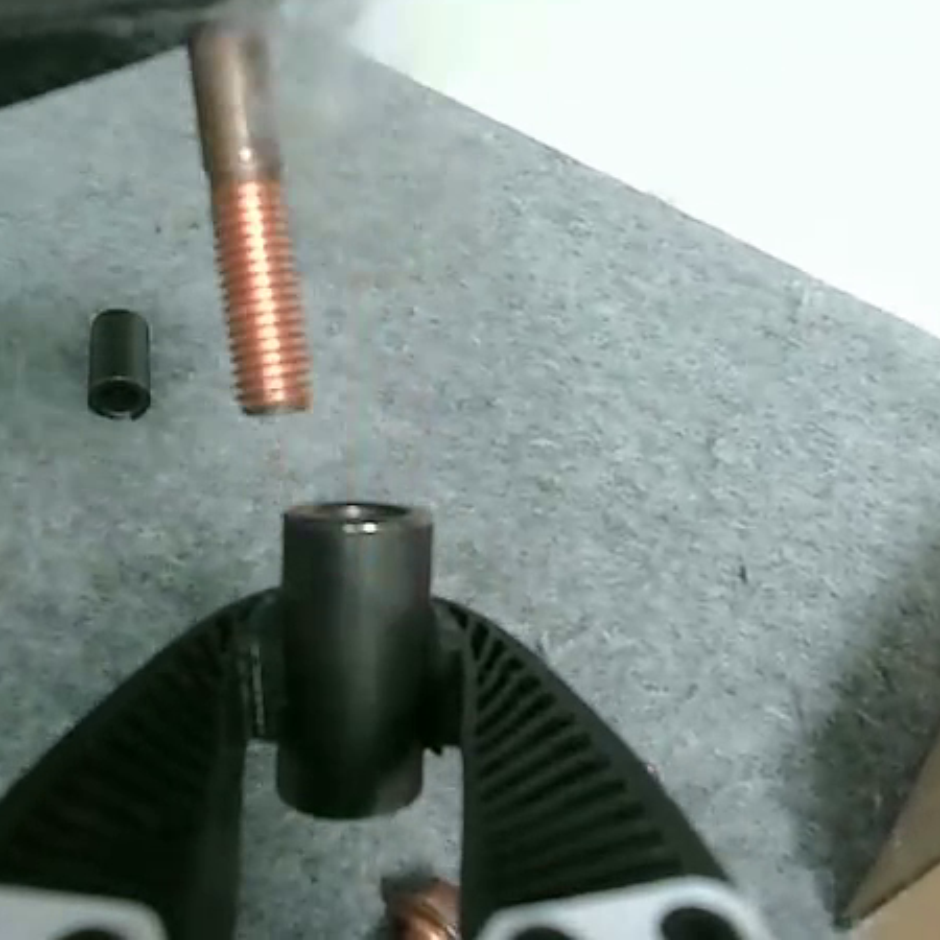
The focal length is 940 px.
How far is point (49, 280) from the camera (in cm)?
31.8
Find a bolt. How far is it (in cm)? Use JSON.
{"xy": [251, 249], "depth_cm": 11.2}
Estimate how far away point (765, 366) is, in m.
0.368
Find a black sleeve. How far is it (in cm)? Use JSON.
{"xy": [358, 636], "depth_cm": 11.6}
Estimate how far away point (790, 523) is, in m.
0.303
